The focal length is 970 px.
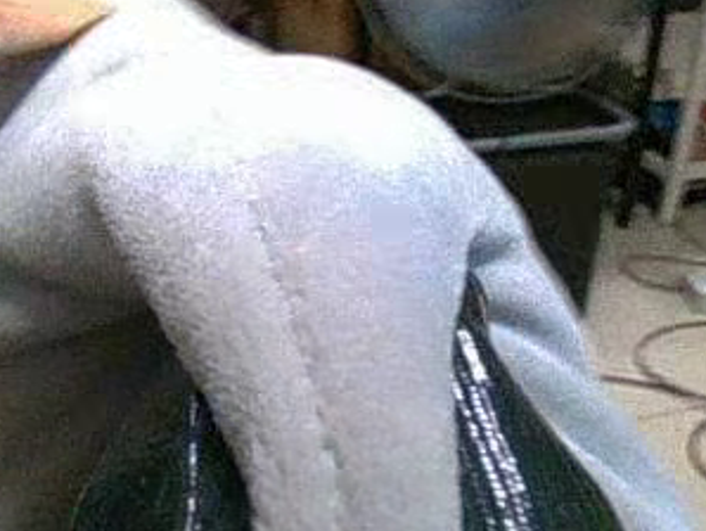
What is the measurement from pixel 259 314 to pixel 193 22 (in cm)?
9.0

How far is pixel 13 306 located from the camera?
0.10 metres

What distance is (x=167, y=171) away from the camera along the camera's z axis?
7.4 cm

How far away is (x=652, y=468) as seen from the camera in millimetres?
116

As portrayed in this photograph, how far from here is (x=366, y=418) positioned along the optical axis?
0.211 feet

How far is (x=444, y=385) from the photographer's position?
68 millimetres

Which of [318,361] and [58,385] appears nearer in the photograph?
[318,361]

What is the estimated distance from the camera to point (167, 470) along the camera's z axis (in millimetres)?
65

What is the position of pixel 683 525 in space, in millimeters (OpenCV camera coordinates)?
(34, 27, 110)

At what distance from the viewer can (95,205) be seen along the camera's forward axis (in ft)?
0.26

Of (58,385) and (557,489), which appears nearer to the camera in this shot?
(557,489)

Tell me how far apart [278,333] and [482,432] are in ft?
0.05

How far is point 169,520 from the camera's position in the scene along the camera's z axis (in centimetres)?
6.3

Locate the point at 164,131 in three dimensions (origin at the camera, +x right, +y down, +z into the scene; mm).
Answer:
(-15, -11, 77)

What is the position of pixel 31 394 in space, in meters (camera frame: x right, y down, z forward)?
(-0.035, 0.014, 0.104)

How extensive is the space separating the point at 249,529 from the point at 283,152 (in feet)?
0.09

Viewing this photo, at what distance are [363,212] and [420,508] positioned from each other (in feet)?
0.07

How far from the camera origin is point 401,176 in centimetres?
7.6
